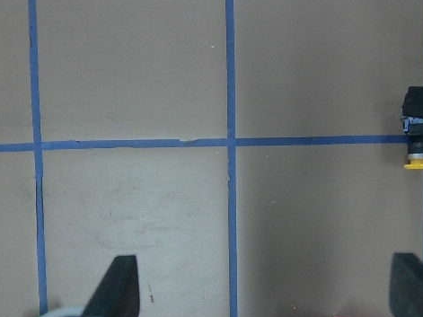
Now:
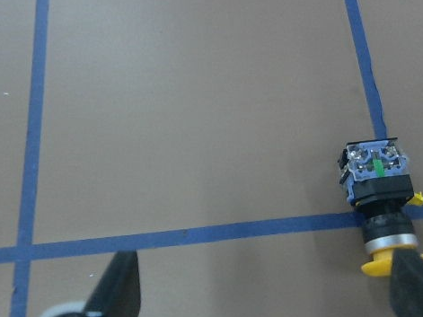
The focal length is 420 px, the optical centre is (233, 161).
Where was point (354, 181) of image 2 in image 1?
[409, 123]
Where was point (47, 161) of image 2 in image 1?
[240, 93]
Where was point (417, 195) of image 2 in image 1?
out of view
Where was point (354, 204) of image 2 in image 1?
[406, 133]
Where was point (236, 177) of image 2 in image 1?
[344, 110]
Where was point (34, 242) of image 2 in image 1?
[237, 136]
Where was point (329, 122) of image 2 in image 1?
[400, 81]
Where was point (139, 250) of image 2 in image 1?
[291, 146]
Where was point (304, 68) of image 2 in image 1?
[392, 44]
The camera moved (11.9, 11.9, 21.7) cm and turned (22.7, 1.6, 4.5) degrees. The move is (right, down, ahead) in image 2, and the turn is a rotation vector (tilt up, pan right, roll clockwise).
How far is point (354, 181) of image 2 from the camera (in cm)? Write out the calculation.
Match in image 1: (409, 123)
Lens distortion: small
With the camera's turn undone = (409, 123) rotated by (-22.7, -1.6, -4.5) degrees = (405, 279)
Parallax in y = 279 - 181 = 98 px
Pixels from centre = 279 - 161 = 118 px
Depth = (focal length * move down - pixels from centre * move ahead) / parallax = (420 * 11.9 - 118 * 21.7) / 98 = (4998 - 2560.6) / 98 = 2437.4 / 98 = 24.9 cm
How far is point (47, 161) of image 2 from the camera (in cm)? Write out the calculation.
Match in image 1: (240, 93)
Lens distortion: small
With the camera's turn undone = (240, 93) rotated by (-22.7, -1.6, -4.5) degrees = (229, 262)
Parallax in x = 229 - 47 = 182 px
Pixels from centre = 229 - 233 = -4 px
Depth = (focal length * move right - pixels from centre * move ahead) / parallax = (420 * 11.9 - (-4) * 21.7) / 182 = (4998 - (-86.8)) / 182 = 5084.8 / 182 = 27.9 cm
